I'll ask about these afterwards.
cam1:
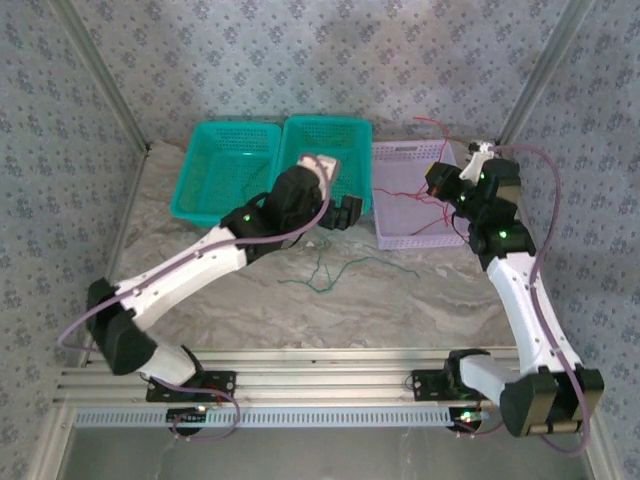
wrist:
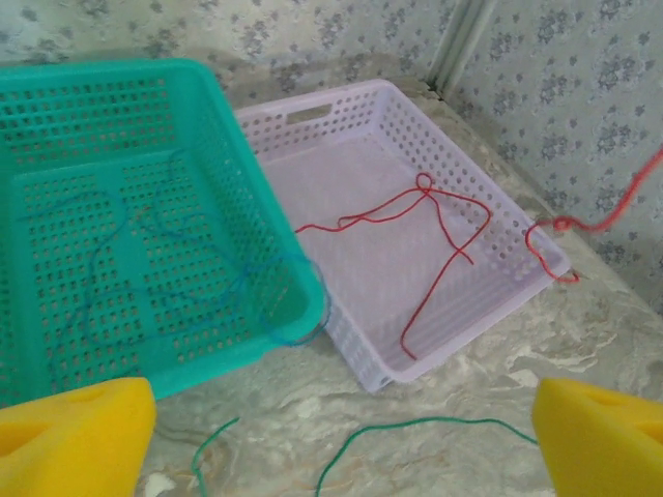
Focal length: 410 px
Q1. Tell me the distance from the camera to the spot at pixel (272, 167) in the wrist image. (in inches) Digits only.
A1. 20.6

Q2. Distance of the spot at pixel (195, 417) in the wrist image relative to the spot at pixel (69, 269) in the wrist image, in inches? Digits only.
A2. 7.6

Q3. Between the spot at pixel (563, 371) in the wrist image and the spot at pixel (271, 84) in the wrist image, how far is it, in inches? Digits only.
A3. 20.7

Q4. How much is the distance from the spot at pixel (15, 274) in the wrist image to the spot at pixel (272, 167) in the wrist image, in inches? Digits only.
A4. 11.6

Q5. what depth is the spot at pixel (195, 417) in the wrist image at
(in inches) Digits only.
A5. 13.6

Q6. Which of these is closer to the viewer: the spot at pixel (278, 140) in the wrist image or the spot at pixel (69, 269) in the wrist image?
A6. spot at pixel (69, 269) in the wrist image

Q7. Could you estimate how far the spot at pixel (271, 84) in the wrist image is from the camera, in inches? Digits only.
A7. 23.1

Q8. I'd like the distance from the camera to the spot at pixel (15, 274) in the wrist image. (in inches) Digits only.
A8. 14.7

